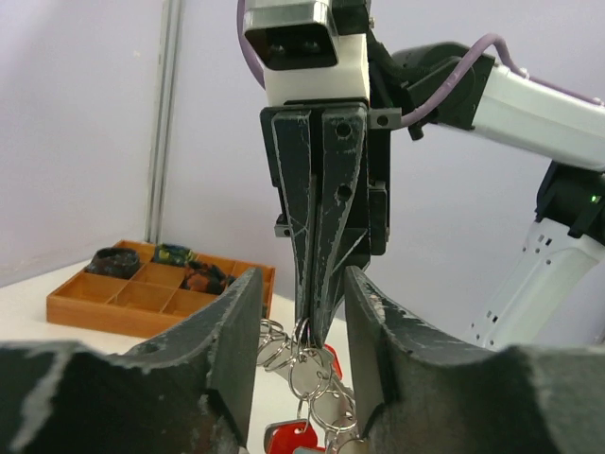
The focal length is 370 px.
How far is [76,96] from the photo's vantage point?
68.4 centimetres

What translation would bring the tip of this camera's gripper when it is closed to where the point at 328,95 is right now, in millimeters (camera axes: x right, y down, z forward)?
(13, -91, 51)

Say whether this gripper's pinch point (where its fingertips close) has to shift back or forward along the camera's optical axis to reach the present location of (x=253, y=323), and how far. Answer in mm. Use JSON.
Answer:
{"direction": "back", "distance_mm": 32}

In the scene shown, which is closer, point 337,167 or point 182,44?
point 337,167

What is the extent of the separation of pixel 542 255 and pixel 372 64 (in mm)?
286

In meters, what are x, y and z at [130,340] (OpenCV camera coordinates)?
(-0.282, 0.181, 0.582)

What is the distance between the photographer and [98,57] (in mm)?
705

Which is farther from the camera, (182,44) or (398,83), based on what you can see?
(182,44)

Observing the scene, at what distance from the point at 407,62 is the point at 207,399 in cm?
28.4

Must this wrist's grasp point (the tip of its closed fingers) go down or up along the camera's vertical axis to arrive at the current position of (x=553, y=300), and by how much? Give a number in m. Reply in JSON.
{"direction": "down", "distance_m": 0.061}

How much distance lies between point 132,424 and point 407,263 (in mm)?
768

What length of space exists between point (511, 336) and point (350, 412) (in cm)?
31.2

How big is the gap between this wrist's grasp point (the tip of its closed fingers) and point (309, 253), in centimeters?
4.9

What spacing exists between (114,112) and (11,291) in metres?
0.397

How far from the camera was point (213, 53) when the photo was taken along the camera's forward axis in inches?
32.61

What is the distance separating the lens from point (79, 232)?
2.562ft

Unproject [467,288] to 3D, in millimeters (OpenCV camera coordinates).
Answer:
(323, 127, 745)

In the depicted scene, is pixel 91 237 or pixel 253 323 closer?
pixel 253 323

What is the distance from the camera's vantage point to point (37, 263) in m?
0.707

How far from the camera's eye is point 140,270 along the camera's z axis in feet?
2.291

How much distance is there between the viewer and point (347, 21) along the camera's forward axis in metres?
0.173

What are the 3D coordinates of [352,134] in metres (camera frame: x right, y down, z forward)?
(0.023, -0.047, 0.190)

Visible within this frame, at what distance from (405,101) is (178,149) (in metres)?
0.758

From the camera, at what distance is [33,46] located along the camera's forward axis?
1.954 feet

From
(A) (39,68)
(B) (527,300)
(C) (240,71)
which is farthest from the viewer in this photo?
(C) (240,71)

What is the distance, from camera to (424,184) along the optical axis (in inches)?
28.82

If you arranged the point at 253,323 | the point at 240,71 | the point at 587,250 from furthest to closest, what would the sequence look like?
the point at 240,71 > the point at 587,250 > the point at 253,323
